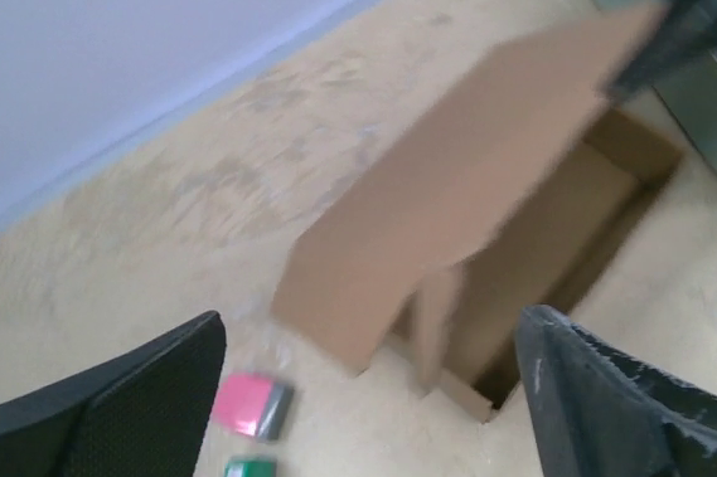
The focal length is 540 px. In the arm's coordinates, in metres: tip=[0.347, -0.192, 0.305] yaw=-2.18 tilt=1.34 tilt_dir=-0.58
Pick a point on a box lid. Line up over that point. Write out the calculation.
Box lid: at (427, 208)
Spot straight below the gripper: (450, 440)
Offset right in the picture ~ 0.002 m
Offset up in the picture ~ 0.109 m
Picture right, in the arm's axes = (cos(yaw), sin(yaw)) = (cos(-2.18), sin(-2.18)) = (-0.572, -0.820)
Picture up, in the arm's axes = (-sin(yaw), cos(yaw)) = (0.820, -0.572)
Move = offset right * picture right + offset up * picture up = 0.002 * (-0.572, -0.820) + 0.109 * (0.820, -0.572) = (0.088, -0.064) m
Target = tip + move = (0.347, -0.192) + (0.088, -0.064) = (0.435, -0.256) m
Length of the move = sqrt(0.088**2 + (-0.064)**2) = 0.109 m
Already lined up (within 0.02 m)? 0.109 >= 0.02, so no
